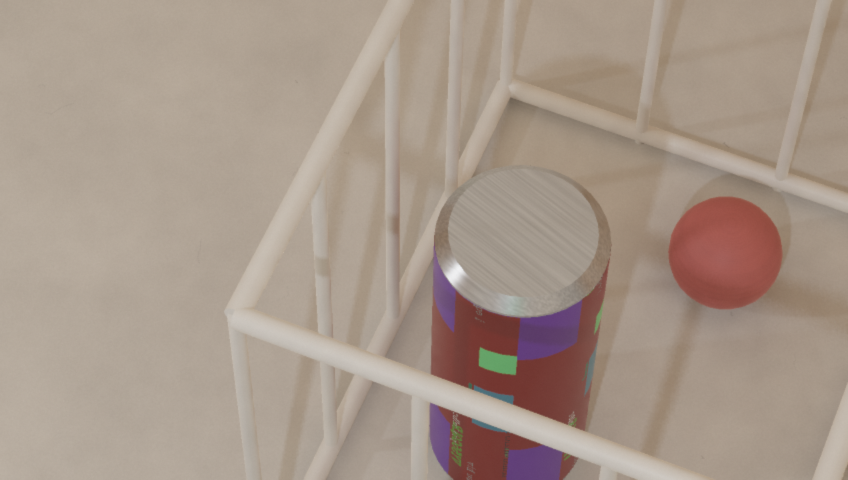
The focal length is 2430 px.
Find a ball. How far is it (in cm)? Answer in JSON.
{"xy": [725, 252], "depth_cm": 83.5}
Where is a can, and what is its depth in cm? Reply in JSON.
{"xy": [516, 315], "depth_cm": 71.4}
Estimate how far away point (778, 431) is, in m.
0.840
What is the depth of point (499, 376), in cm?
74.7
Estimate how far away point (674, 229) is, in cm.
85.3
